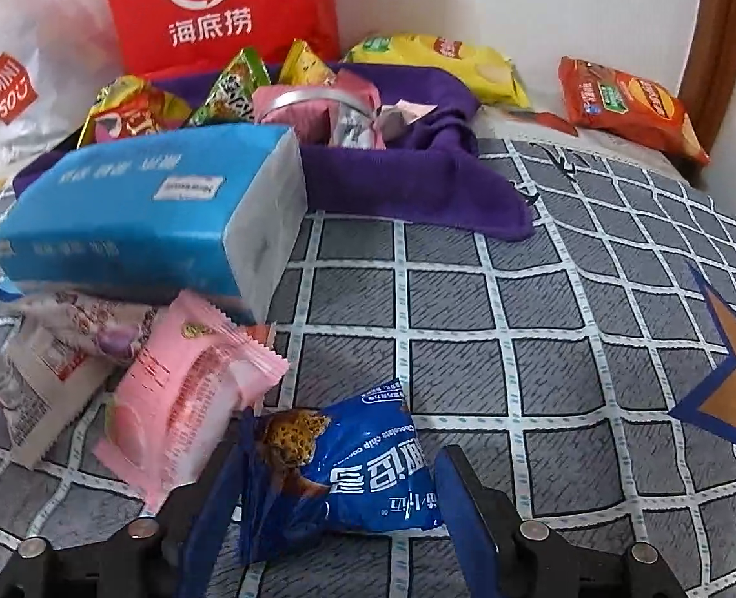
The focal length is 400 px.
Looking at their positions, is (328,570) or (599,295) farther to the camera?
(599,295)

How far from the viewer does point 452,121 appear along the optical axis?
0.695 ft

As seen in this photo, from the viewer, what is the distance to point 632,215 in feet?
0.748

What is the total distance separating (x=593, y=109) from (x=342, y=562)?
1.446 ft

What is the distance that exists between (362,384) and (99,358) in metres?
0.110

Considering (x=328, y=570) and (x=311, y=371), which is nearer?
(x=328, y=570)

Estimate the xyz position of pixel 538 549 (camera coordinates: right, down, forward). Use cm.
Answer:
(3.6, 4.9, 6.3)

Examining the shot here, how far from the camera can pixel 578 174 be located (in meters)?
0.253

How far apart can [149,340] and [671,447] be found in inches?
7.98

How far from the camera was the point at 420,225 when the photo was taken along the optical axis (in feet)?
0.683

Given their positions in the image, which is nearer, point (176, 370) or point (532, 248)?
point (176, 370)

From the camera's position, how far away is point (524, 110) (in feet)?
1.142

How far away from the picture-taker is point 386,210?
0.208m

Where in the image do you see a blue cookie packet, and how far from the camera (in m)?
(349, 479), 0.104 m

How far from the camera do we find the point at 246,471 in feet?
0.329

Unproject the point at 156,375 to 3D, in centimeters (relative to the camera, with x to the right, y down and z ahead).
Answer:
(-6.6, 2.3, 11.1)

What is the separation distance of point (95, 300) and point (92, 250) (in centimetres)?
2.6

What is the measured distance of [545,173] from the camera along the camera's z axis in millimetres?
247
